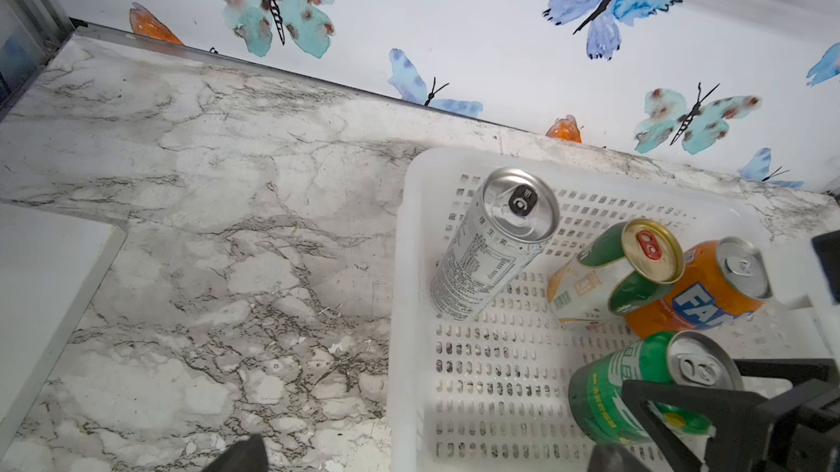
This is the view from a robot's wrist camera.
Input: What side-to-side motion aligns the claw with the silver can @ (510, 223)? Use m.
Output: For the silver can @ (510, 223): 0.051 m to the right.
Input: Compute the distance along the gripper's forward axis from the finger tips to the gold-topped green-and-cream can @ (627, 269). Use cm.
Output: Estimated 17.1 cm.
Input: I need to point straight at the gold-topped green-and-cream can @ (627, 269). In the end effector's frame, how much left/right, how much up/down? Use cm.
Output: The alignment correction needed for the gold-topped green-and-cream can @ (627, 269) in the gripper's frame is 15.2 cm to the right and 3.7 cm down.
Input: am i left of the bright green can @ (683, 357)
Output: yep
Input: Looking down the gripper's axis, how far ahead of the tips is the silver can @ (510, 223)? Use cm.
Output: Around 13.9 cm to go.
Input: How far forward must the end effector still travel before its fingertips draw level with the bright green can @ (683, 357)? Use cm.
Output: Looks like 11.1 cm.
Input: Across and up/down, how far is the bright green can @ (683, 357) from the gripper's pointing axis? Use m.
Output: The alignment correction needed for the bright green can @ (683, 357) in the gripper's own frame is 0.164 m to the right and 0.065 m down.
